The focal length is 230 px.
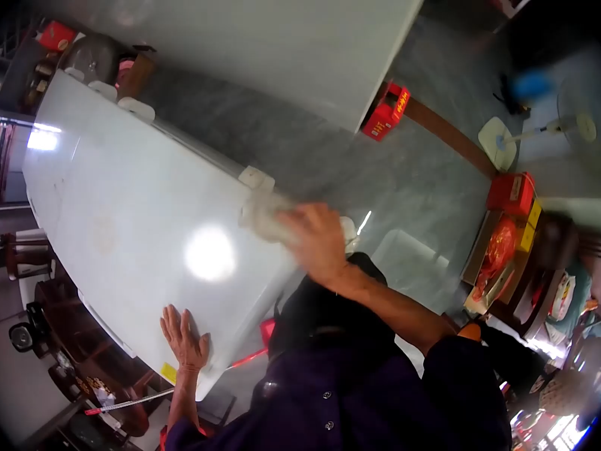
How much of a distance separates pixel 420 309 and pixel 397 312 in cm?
4.7

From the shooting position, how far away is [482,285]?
103.3 cm

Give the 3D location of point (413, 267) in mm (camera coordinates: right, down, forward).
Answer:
(751, 277, 1383)

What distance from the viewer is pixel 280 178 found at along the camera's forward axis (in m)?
1.23

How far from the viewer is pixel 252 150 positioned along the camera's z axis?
4.004ft

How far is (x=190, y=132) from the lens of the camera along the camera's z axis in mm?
1270

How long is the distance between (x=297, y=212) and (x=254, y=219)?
0.07 meters

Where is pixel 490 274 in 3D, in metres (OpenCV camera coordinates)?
(1.145, 0.294, 1.017)

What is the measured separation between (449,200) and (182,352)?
1532 millimetres

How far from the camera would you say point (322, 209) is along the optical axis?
0.37 meters

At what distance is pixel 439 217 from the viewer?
1.29m

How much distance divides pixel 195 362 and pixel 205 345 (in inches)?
2.02

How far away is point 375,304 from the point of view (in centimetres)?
34.2

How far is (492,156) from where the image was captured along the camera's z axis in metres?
1.11

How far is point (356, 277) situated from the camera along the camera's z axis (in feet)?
1.18

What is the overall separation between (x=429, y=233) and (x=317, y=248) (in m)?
1.28

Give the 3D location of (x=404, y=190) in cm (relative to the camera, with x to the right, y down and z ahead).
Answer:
(61.1, -20.3, 125.9)
